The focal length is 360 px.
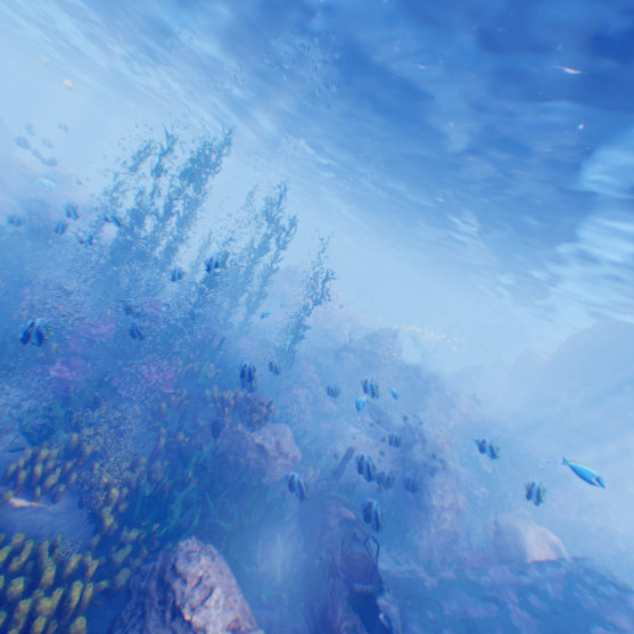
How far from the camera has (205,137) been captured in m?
37.1

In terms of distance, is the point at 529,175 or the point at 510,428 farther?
the point at 510,428

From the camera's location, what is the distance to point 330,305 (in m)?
30.6

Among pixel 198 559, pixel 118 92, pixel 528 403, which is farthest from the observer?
pixel 118 92

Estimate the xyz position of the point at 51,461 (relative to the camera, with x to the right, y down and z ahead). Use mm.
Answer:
(-4738, 2562, 6828)

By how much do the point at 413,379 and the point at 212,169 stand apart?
15.5 m

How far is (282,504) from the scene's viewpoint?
9.51 meters

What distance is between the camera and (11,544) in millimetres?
5223

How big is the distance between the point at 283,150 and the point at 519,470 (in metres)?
25.8

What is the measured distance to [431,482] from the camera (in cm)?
1149

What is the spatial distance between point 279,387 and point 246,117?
739 inches

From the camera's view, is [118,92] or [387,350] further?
[118,92]

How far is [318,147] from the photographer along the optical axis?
74.4 feet

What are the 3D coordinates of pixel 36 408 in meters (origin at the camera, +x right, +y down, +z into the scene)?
(-6.32, 2.03, 8.57)

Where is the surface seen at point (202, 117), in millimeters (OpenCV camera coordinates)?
(-9644, -16854, 30111)

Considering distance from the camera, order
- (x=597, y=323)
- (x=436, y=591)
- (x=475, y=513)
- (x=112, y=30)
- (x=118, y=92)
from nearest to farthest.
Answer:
(x=436, y=591), (x=475, y=513), (x=112, y=30), (x=597, y=323), (x=118, y=92)

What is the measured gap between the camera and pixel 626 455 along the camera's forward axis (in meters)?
25.1

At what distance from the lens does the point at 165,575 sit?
16.8 ft

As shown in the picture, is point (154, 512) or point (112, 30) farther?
point (112, 30)

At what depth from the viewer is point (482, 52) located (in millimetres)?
9051

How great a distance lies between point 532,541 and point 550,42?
12.8 m

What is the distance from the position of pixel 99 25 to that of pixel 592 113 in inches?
1038

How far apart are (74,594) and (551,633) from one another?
823cm
